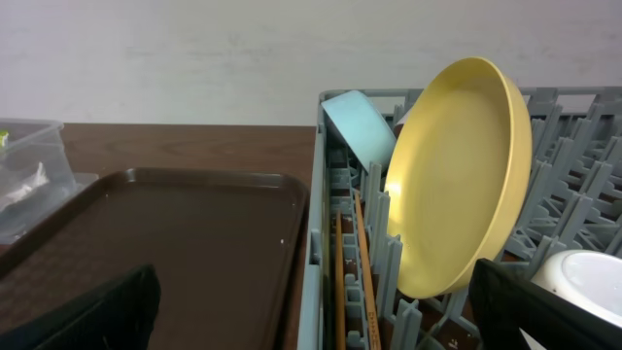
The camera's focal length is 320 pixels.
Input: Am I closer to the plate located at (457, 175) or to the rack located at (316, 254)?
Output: the rack
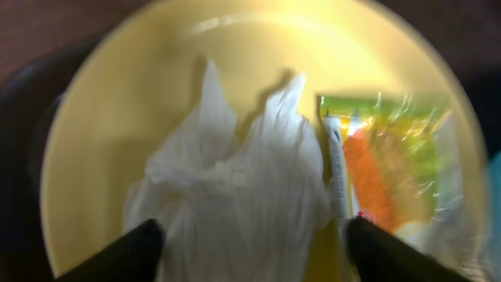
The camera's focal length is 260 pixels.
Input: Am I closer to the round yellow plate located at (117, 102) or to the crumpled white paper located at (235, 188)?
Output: the crumpled white paper
